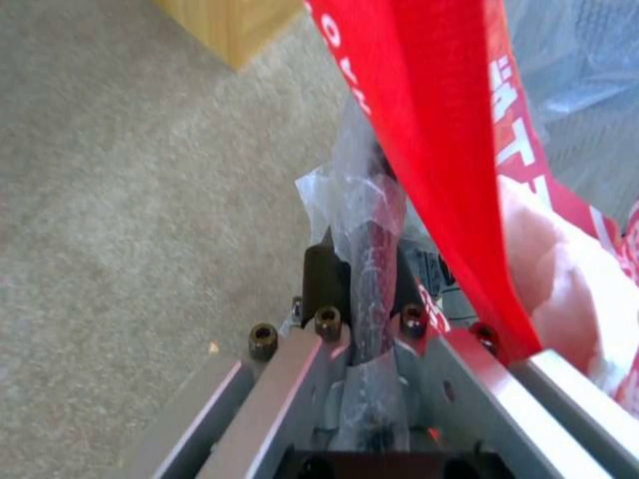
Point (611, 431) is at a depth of 6.5 centimetres.
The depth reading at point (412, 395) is 9.8 centimetres.
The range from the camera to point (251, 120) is 51.7 centimetres.
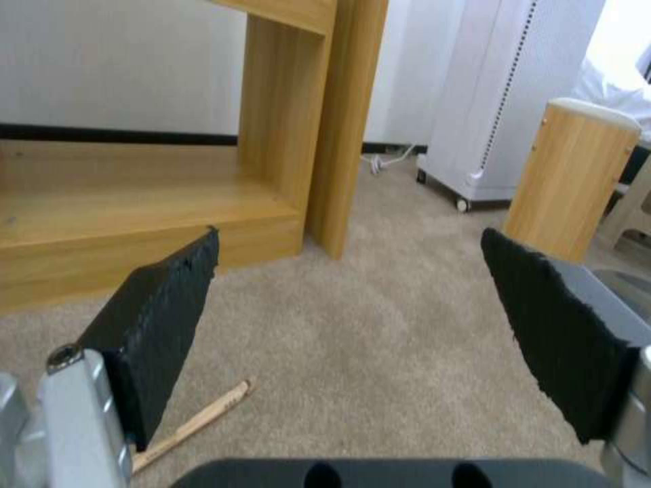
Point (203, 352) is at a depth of 55.4 centimetres.
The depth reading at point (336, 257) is 88.0 centimetres.
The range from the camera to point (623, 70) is 186.5 centimetres.
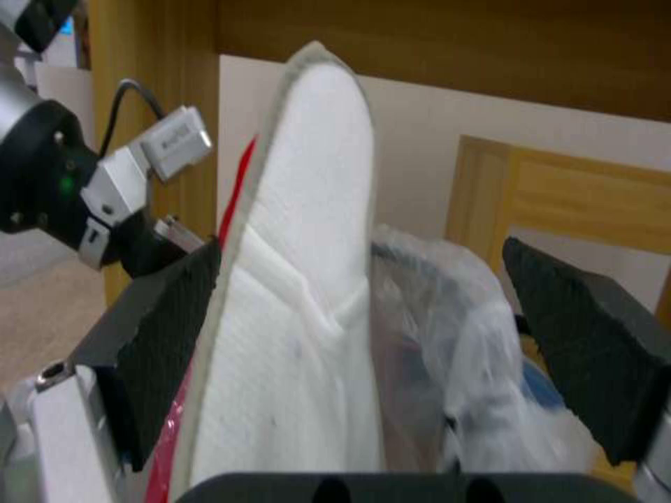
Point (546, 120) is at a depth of 104.1 centimetres.
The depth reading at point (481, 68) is 76.7 centimetres.
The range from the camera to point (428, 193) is 115.1 centimetres.
